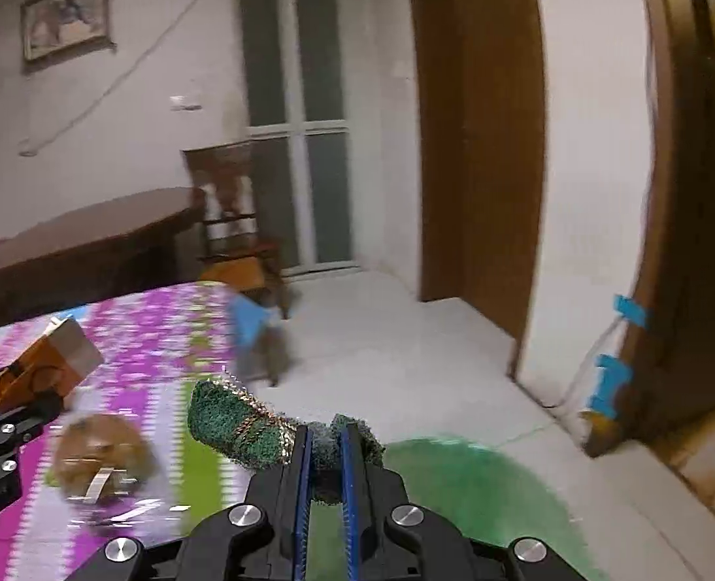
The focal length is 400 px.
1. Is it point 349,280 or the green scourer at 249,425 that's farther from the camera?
point 349,280
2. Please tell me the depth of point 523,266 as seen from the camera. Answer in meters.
1.749m
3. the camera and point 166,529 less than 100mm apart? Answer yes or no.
no
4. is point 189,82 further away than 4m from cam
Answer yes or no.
no
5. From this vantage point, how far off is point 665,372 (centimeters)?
108.5cm
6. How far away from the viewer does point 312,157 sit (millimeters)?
2504mm
